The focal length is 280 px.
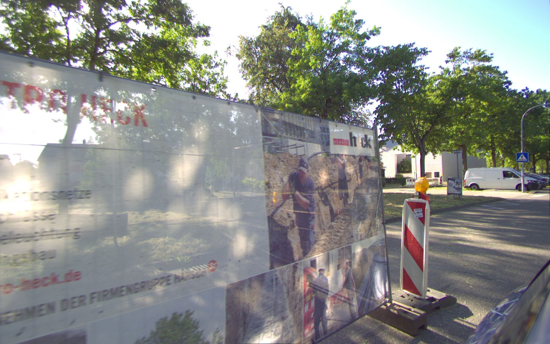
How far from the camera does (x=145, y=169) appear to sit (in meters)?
1.42

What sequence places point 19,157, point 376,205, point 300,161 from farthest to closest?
point 376,205 > point 300,161 > point 19,157

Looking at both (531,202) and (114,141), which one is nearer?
(114,141)

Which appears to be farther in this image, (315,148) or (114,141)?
(315,148)

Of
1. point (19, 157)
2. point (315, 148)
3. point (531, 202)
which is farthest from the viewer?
point (531, 202)

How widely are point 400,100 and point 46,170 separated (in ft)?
59.3

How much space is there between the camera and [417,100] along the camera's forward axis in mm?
19298

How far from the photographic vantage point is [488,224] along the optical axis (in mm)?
8111

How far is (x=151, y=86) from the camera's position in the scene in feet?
4.34

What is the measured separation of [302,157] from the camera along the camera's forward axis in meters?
2.02

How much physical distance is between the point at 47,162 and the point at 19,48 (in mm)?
438

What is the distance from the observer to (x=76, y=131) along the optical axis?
1251 mm

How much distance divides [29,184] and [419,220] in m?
10.1

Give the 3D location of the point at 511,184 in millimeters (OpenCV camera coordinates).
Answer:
(20503, 1291, 24281)

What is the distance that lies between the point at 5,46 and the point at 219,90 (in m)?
0.91

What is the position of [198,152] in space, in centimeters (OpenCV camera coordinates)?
(-40, -9, 154)

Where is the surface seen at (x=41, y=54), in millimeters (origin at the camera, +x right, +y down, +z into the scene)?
(-940, -449, 1162)

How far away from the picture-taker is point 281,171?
194 cm

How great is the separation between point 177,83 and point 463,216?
11347 mm

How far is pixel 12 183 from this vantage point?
1.08m

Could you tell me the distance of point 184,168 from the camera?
4.86 feet

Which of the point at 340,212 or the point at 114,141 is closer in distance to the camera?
the point at 114,141

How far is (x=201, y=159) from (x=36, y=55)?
30.8 inches
